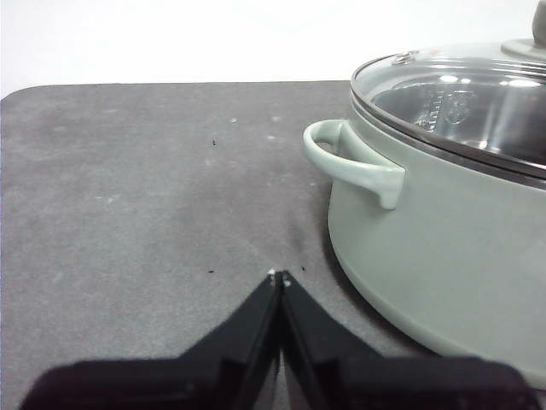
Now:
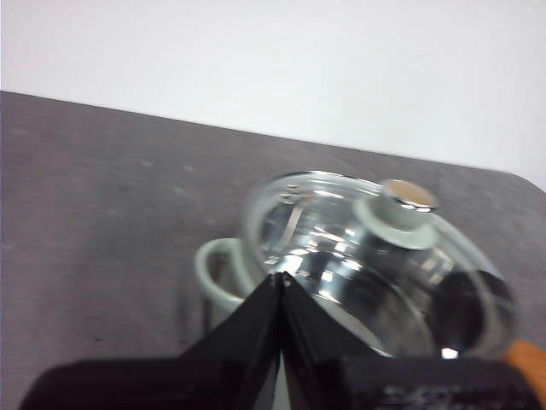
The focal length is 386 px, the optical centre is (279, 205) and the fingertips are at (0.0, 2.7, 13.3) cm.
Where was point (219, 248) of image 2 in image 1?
[325, 133]
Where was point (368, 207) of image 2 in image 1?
[525, 42]
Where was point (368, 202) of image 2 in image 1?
[524, 38]
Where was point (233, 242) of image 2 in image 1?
[344, 123]
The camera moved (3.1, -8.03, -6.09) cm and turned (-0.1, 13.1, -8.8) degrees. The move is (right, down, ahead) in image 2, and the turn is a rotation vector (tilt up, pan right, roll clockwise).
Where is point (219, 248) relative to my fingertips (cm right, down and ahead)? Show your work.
In image 1: (325, 133)
Lens distortion: small
Corrected for the turn = (325, 133) rotated by (0.1, -13.1, 8.8) degrees = (247, 134)
Disparity in y = 134 - 248 = -114 px
Pixels from centre = 134 - 205 = -71 px
Depth = (focal length × move down - pixels from centre × move ahead) / disparity = (386 × (-8.03) - (-71) × (-6.09)) / (-114) = (-3099.58 - 432.39) / (-114) = -3531.97 / (-114) = 31.0 cm
Right of the camera = (x - centre x) × depth / focal length = (219 - 279) × 31.0 / 386 = -4.8 cm
Down from the camera = (y - centre y) × depth / focal length = (248 - 205) × 31.0 / 386 = 3.5 cm
From the fingertips = (right, down, depth) - fingertips = (-4.8, 3.5, 31.0) - (0.0, 2.7, 13.3) = (-4.8, 0.8, 17.7) cm
Between the fingers? no
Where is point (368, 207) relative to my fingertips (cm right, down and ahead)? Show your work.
In image 1: (525, 42)
Lens distortion: small
Corrected for the turn = (525, 42) rotated by (0.1, -13.1, 8.8) degrees = (434, 88)
Disparity in y = 88 - 207 = -119 px
Pixels from centre = 88 - 205 = -117 px
Depth = (focal length × move down - pixels from centre × move ahead) / disparity = (386 × (-8.03) - (-117) × (-6.09)) / (-119) = (-3099.58 - 712.53) / (-119) = -3812.11 / (-119) = 32.0 cm
Right of the camera = (x - centre x) × depth / focal length = (368 - 279) × 32.0 / 386 = 7.4 cm
Down from the camera = (y - centre y) × depth / focal length = (207 - 205) × 32.0 / 386 = 0.2 cm
From the fingertips = (right, down, depth) - fingertips = (7.4, 0.2, 32.0) - (0.0, 2.7, 13.3) = (7.4, -2.5, 18.7) cm
Between the fingers? no
